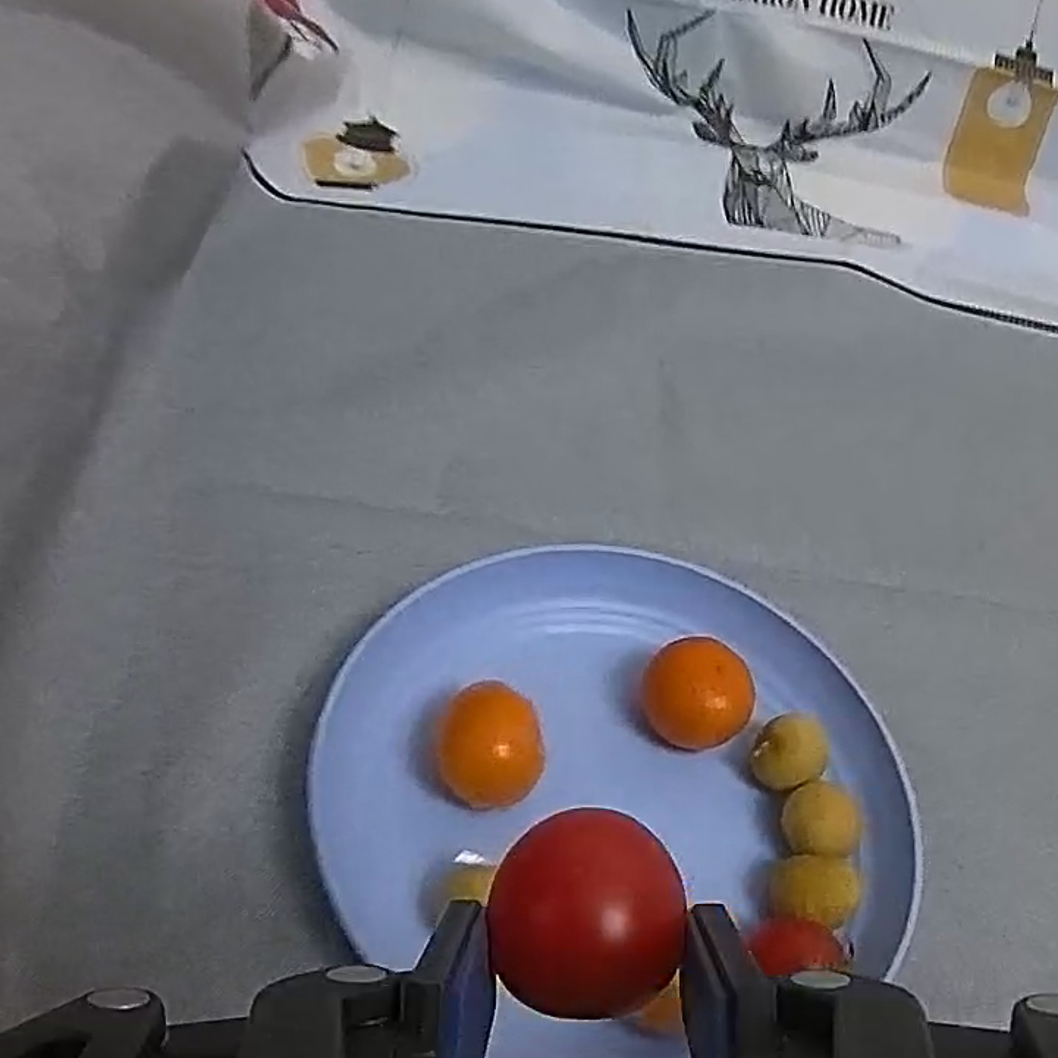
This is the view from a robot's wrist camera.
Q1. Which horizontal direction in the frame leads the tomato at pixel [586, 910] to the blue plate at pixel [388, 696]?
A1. Left.

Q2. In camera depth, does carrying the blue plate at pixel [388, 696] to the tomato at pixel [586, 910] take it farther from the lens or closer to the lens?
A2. Closer.

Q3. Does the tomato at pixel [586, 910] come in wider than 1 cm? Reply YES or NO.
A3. YES.

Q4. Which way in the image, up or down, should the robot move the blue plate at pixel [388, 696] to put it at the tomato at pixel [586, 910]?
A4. Down.

